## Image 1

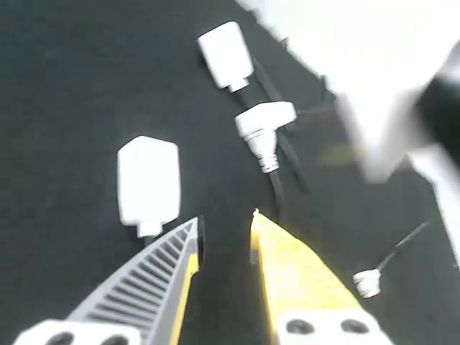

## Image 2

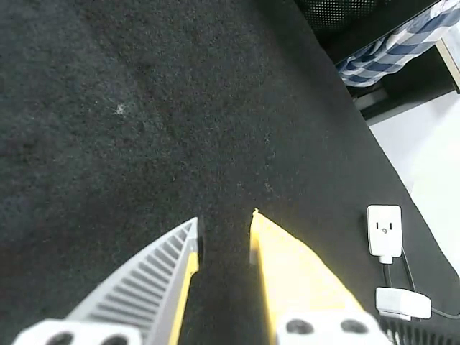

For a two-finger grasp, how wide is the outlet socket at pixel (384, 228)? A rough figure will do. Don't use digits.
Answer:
One inch.
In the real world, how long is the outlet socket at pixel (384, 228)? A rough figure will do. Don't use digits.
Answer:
Two inches.
